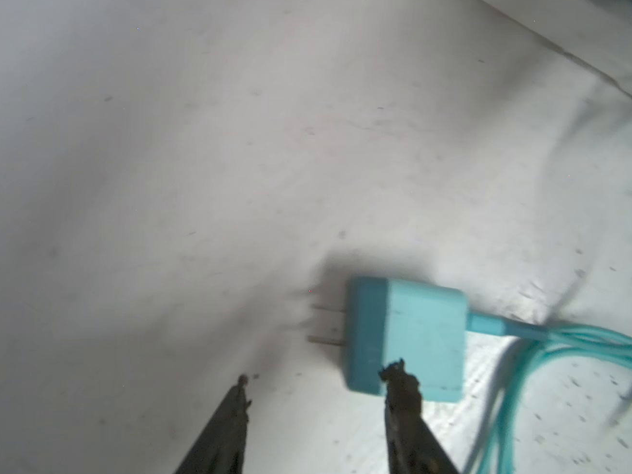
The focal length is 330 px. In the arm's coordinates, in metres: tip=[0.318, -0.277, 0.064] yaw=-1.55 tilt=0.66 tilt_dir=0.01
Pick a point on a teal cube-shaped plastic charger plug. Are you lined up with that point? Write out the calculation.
Teal cube-shaped plastic charger plug: pixel (407, 319)
Where the gripper would land if lowered vertically: (309, 360)
Error right in the picture ≈ 0.037 m
Error up in the picture ≈ 0.019 m
Picture right, in the arm's axes = (cos(yaw), sin(yaw)) = (cos(-1.55), sin(-1.55)) = (0.021, -1.000)
Picture up, in the arm's axes = (-sin(yaw), cos(yaw)) = (1.000, 0.021)
Move = error right × picture right + error up × picture up = 0.037 × (0.021, -1.000) + 0.019 × (1.000, 0.021) = (0.020, -0.037) m
New position = tip + move = (0.318, -0.277) + (0.020, -0.037) = (0.338, -0.314) m
Length of the move = √(0.020² + (-0.037)²) = 0.042 m
Lined up (within 0.02 m)? 0.042 ≥ 0.02, so no
